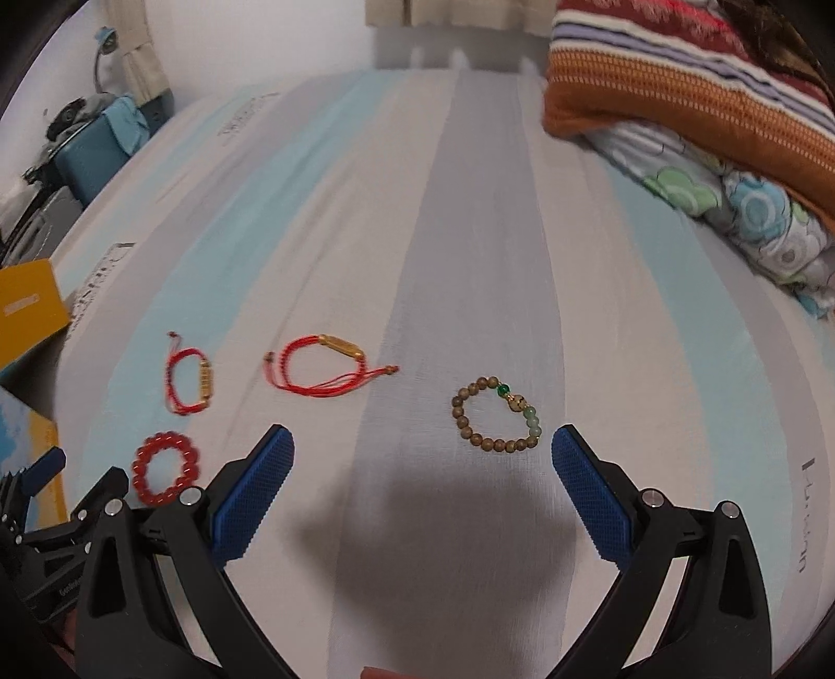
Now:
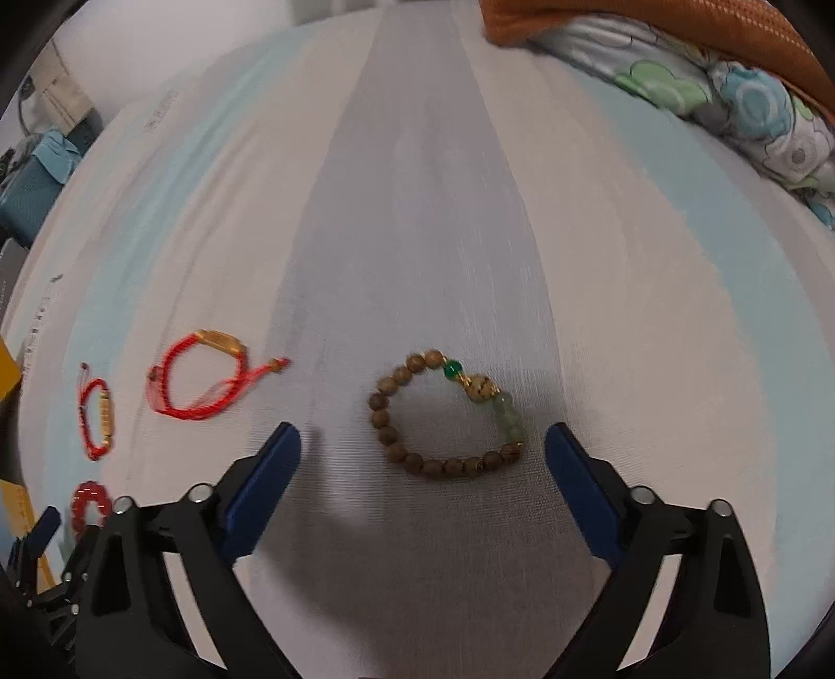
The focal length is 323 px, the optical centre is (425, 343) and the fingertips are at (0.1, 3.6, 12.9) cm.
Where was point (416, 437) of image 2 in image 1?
[479, 425]
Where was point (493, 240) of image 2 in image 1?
[534, 313]
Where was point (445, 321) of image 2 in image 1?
[501, 362]
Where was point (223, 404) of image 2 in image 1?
[345, 389]
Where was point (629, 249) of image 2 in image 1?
[621, 328]
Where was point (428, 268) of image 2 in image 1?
[492, 326]
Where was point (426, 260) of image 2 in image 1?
[491, 320]
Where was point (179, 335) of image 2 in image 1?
[299, 333]
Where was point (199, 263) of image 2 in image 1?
[313, 281]
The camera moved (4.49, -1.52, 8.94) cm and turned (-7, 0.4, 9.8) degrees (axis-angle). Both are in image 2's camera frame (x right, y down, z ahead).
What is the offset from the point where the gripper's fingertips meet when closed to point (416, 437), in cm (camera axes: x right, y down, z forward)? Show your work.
In image 1: (479, 425)
Lens distortion: small
Corrected for the turn = (479, 425) rotated by (7, -0.4, -9.8) degrees = (485, 374)
Disparity in x = 485 − 416 = 69 px
Pixels from centre = 485 − 425 = 60 px
Depth = (focal length × move right − pixels from centre × move ahead) ÷ disparity = (323 × 4.49 − 60 × 8.94) ÷ 69 = (1450.27 − 536.4) ÷ 69 = 913.87 ÷ 69 = 13.2 cm
Right of the camera ≈ -0.4 cm
Down from the camera ≈ 4.0 cm
From the fingertips = (right, down, depth) − fingertips = (-0.4, 4.0, 13.2) − (0.1, 3.6, 12.9) = (-0.5, 0.4, 0.3) cm
If I closed now, would that point be between the fingertips? yes
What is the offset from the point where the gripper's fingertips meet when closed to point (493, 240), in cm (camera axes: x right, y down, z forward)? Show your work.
In image 1: (534, 313)
Lens distortion: too large to triangulate
Depth by eye ≈ 16.8 cm
Right of the camera ≈ 3.8 cm
Down from the camera ≈ -5.7 cm
From the fingertips = (right, down, depth) − fingertips = (3.8, -5.7, 16.8) − (0.1, 3.6, 12.9) = (3.7, -9.3, 3.9) cm
If I closed now, would that point be between the fingertips? no
